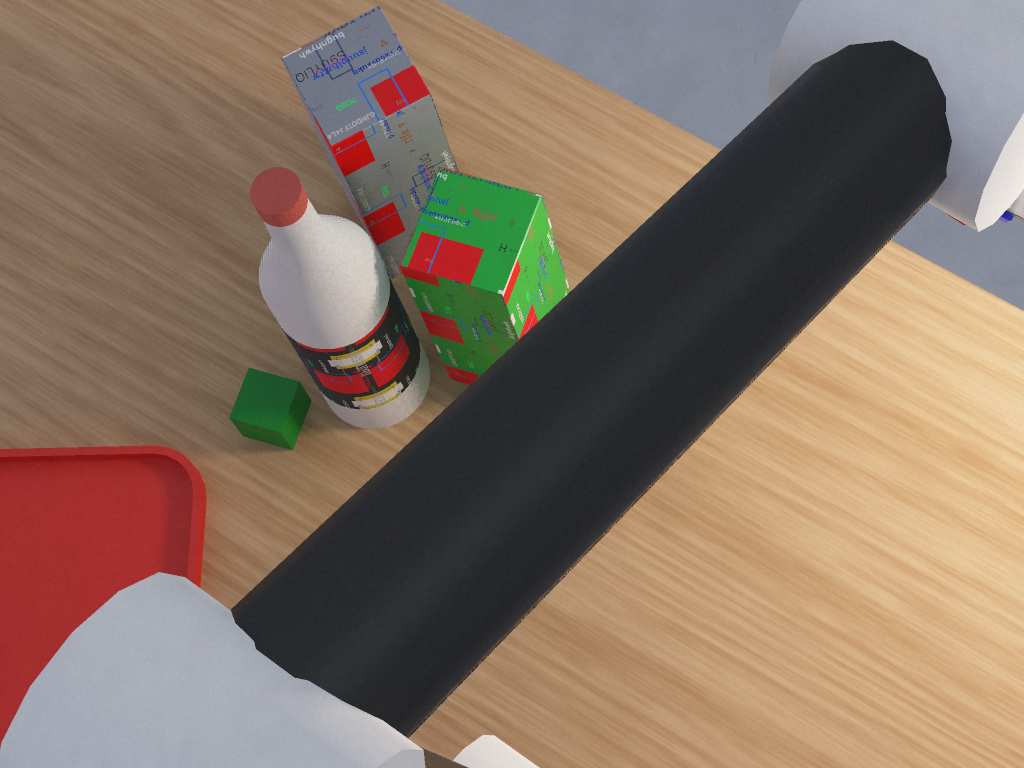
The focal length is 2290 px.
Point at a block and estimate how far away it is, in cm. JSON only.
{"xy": [270, 408], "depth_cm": 154.8}
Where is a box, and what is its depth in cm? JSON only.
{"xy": [481, 269], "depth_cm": 138.8}
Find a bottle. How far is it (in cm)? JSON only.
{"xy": [338, 307], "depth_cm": 139.2}
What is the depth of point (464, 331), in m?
1.47
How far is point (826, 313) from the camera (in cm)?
155.8
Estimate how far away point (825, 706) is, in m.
1.46
